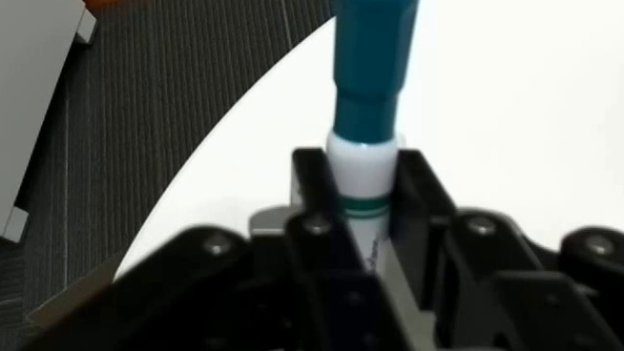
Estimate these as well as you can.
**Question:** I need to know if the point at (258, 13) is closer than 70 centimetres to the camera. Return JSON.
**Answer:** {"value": false}

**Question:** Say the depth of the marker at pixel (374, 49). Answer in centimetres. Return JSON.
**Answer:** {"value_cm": 14.7}

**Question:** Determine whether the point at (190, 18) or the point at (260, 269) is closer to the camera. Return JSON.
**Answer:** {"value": "point at (260, 269)"}

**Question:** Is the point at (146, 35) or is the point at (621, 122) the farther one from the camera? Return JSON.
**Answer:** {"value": "point at (146, 35)"}

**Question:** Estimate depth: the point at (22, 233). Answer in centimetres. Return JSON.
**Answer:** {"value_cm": 113.0}

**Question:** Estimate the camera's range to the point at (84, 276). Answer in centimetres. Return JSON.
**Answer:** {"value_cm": 108.3}

